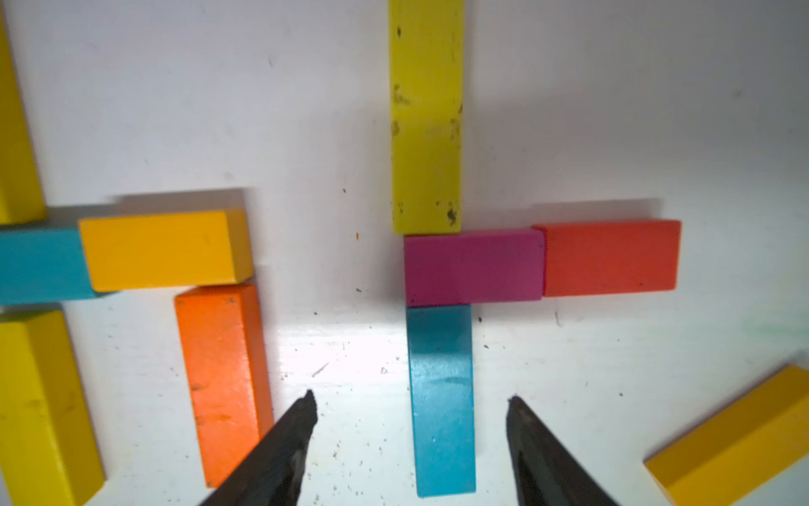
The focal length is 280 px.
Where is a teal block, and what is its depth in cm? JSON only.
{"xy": [441, 394], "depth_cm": 13.1}
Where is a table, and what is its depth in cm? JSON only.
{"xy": [130, 109], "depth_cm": 11.9}
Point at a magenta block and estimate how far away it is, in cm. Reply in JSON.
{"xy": [473, 267], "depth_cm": 12.2}
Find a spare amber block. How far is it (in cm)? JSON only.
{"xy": [736, 438], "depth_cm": 13.8}
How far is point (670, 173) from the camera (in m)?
0.131
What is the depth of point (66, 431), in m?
0.128
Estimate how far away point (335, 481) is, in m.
0.152
